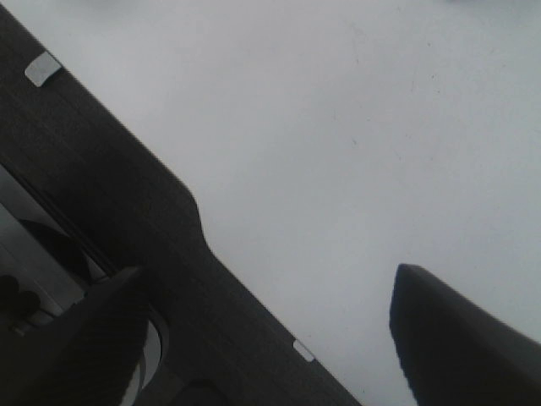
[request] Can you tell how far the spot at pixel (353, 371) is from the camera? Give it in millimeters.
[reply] About 341 millimeters from the camera.
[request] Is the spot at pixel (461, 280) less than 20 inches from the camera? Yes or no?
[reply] yes
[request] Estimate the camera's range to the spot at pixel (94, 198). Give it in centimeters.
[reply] About 111.6 centimeters.
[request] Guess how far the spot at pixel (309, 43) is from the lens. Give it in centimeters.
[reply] It's roughly 40.1 centimeters from the lens.
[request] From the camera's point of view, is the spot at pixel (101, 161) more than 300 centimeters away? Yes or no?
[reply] no
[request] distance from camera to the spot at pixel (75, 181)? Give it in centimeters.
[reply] Approximately 111.7 centimeters.
